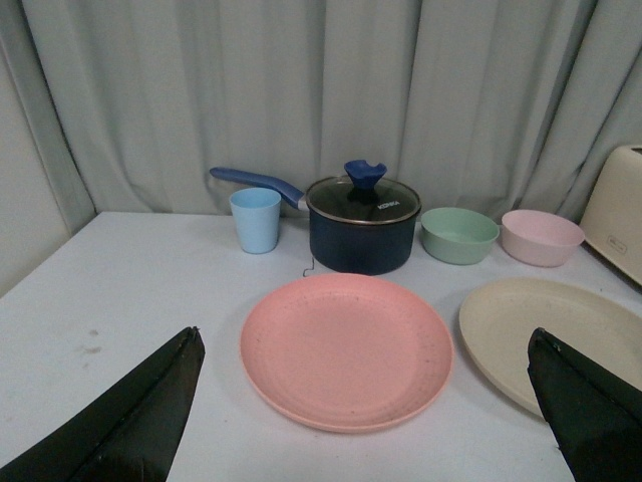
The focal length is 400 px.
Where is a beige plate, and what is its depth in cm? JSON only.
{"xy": [512, 319], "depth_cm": 49.3}
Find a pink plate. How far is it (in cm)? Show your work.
Position in the image: (346, 347)
Opposite edges: (240, 335), (451, 370)
Size in the image = sqrt((451 - 240)^2 + (370 - 335)^2) = 214 px
True size: about 22.2 cm
Distance = focal length * true size / size in the image = 400 * 22.2 / 214 = 41.5 cm
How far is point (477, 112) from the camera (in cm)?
59.9
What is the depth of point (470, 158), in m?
0.641
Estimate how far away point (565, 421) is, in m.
0.086
